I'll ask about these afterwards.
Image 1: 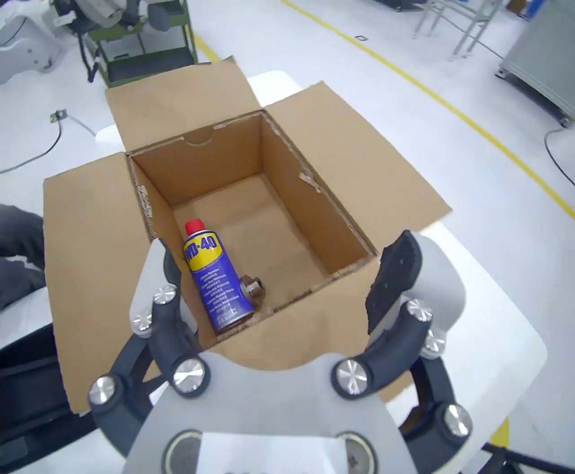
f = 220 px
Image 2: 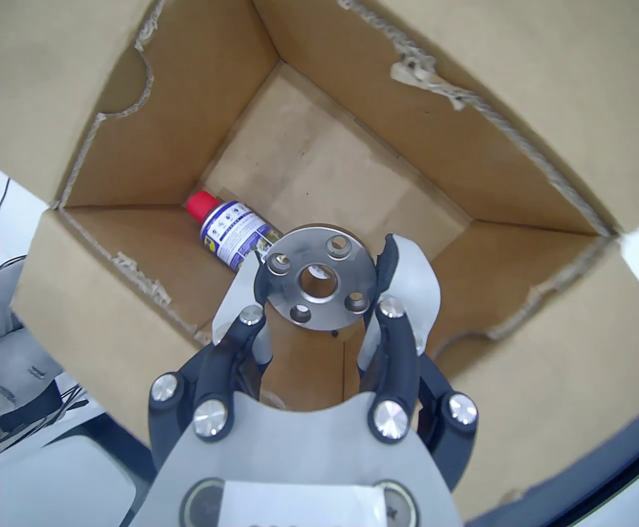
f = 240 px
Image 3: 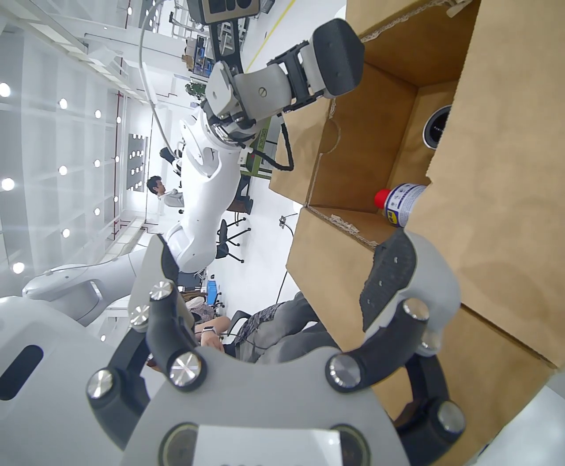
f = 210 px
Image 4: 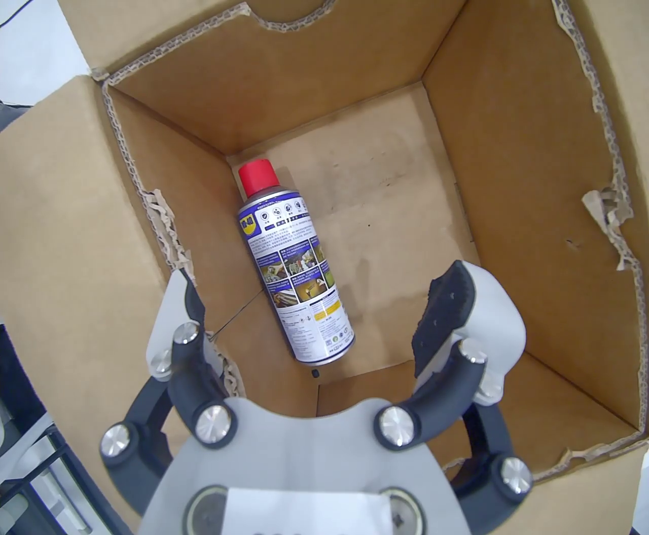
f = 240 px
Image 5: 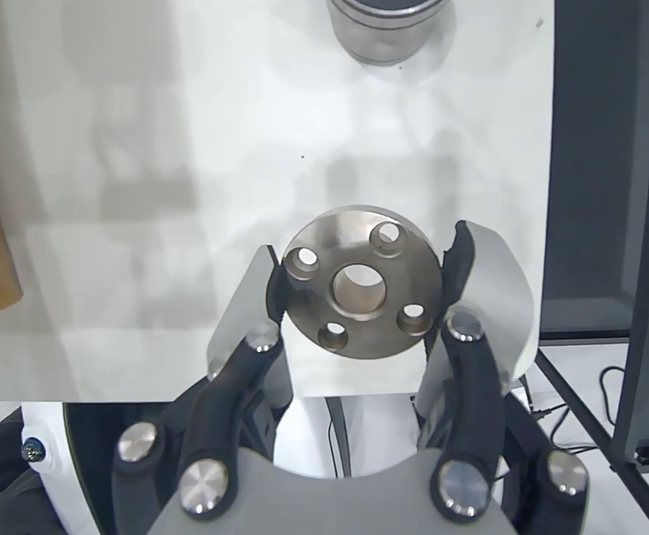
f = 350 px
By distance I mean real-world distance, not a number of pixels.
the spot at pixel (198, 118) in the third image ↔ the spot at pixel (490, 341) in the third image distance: 35.9 cm
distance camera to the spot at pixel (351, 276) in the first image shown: 24.3 cm
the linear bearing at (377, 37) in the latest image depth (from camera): 12.7 cm
